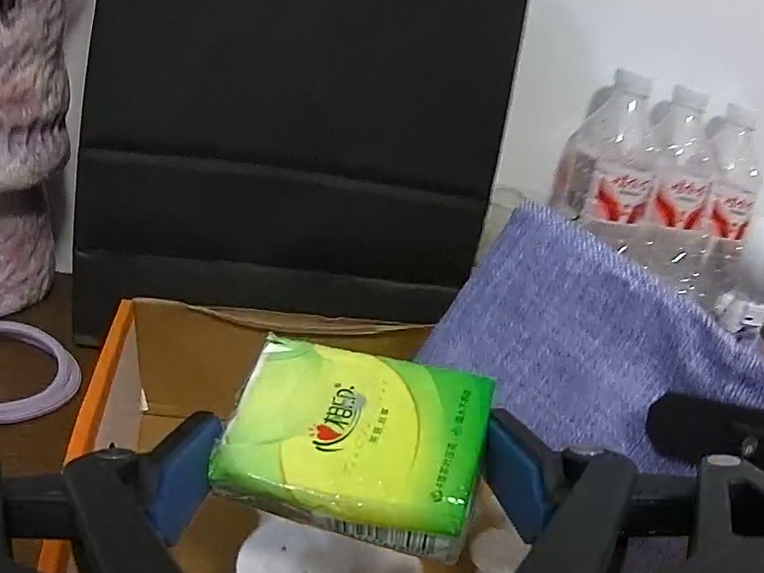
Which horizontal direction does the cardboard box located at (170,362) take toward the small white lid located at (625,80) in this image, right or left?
right
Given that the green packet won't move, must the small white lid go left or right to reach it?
left
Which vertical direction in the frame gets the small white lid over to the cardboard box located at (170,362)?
down
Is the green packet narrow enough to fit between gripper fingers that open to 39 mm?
No.
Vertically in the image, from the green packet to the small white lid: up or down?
up
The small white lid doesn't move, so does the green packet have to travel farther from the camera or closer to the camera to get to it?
farther
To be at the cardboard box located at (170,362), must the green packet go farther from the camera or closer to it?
farther
